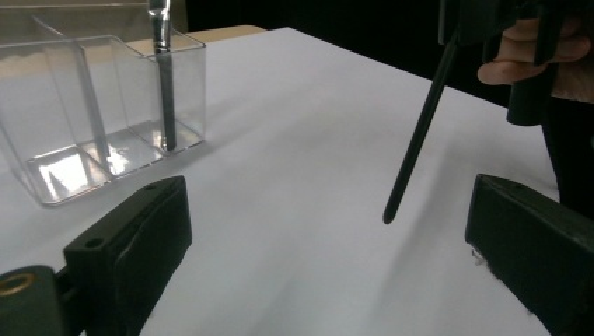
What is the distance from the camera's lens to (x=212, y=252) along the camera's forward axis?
18.7 centimetres

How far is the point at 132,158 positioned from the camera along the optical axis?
0.22 m

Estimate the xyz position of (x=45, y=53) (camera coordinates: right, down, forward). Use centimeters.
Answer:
(-12.4, -5.7, 14.9)

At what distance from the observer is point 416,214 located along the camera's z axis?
0.25m

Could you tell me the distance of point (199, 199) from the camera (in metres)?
0.22

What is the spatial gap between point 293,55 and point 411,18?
18.78 inches

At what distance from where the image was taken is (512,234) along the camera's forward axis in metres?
0.07

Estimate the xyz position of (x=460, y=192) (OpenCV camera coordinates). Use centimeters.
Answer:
(15.1, 2.2, 28.2)

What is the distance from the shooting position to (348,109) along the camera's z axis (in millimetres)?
374

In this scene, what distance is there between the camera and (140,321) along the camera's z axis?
65 millimetres

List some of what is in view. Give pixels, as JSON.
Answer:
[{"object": "clear organizer", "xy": [105, 111]}]

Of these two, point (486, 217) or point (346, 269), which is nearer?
point (486, 217)

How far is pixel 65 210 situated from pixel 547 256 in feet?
0.78

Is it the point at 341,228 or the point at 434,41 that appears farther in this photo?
the point at 434,41

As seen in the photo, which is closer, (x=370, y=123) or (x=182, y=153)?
(x=182, y=153)

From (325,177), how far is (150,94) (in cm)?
14.9

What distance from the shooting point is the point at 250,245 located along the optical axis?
0.644ft

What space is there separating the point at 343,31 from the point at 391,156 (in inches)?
30.23
